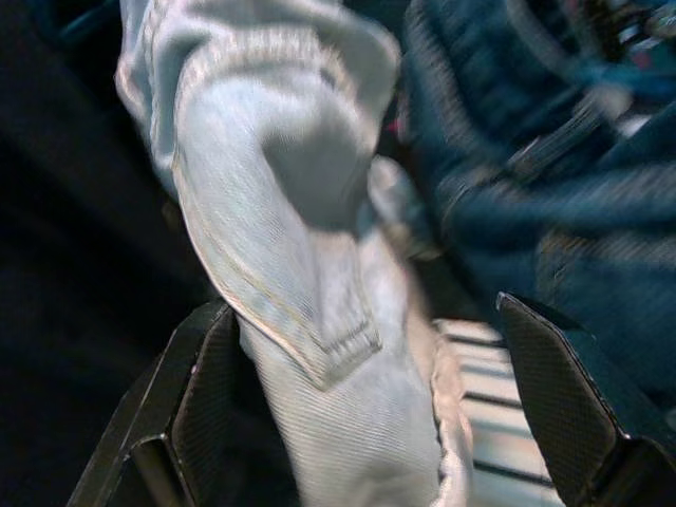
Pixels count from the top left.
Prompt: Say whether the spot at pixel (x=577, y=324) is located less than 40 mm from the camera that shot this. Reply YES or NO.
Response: NO.

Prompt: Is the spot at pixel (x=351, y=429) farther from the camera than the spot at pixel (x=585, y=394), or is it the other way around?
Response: spot at pixel (x=351, y=429)

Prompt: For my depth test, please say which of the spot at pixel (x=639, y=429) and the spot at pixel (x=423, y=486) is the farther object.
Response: spot at pixel (x=423, y=486)

